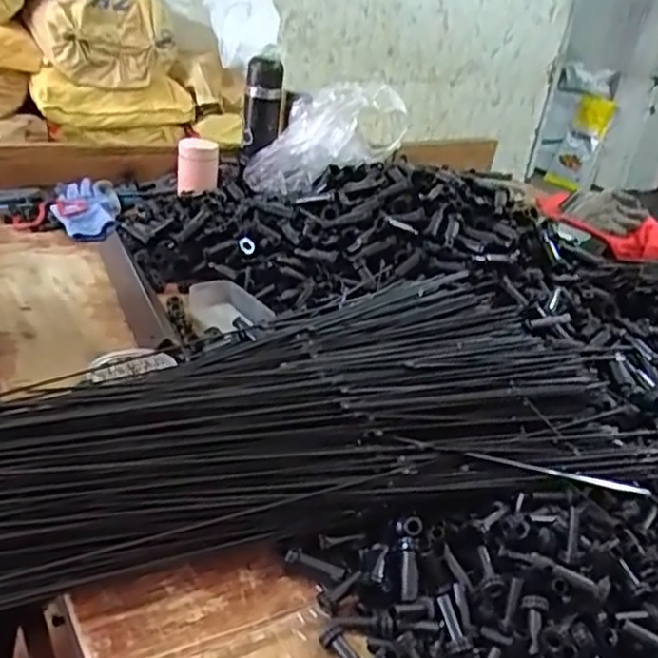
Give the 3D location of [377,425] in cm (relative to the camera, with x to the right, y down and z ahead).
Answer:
(3.8, 7.7, 55.7)

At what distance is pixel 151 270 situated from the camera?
94.2cm

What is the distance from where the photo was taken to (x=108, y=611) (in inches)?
18.73

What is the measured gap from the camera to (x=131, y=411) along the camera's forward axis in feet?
1.744

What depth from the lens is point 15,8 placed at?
2283 mm

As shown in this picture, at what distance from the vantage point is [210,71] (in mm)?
2155

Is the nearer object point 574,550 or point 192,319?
point 574,550

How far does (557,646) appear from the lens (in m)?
0.447

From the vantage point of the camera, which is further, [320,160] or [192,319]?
[320,160]

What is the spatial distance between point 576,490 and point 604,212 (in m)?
0.791

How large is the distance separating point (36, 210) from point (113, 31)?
1098 mm

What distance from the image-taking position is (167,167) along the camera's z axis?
120.4 centimetres

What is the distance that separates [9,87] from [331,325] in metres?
1.896

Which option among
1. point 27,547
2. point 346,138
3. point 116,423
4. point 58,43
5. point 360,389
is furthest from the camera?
point 58,43

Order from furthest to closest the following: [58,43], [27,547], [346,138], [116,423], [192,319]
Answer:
1. [58,43]
2. [346,138]
3. [192,319]
4. [116,423]
5. [27,547]

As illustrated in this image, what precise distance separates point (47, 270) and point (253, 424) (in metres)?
0.526

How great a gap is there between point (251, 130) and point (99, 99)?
3.404 feet

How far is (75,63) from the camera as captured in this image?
78.90 inches

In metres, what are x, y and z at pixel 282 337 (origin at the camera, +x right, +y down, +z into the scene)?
(-0.044, 0.008, 0.660)

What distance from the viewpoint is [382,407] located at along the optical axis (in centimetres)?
56.4

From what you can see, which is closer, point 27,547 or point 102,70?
point 27,547

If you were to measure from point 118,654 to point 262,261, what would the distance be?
545 millimetres

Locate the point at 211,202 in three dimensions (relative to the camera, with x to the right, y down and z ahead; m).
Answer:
(-0.175, -0.188, 1.045)
